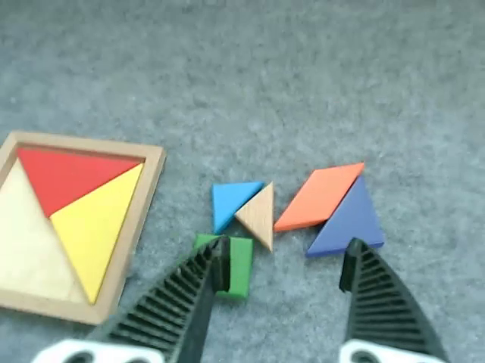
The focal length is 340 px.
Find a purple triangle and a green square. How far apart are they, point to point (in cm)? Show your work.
Purple triangle: pixel (351, 217), depth ≈ 20.6 cm
Green square: pixel (240, 266), depth ≈ 19.7 cm
Offset across the image ≈ 7.2 cm
Depth offset = 20.6 − 19.7 = 0.9 cm
Straight-line distance = √(offset across the image² + depth offset²) = √(7.2² + 0.9²) = 7.3 cm
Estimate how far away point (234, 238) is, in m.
0.21
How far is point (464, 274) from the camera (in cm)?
19.5
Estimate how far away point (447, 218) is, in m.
0.21
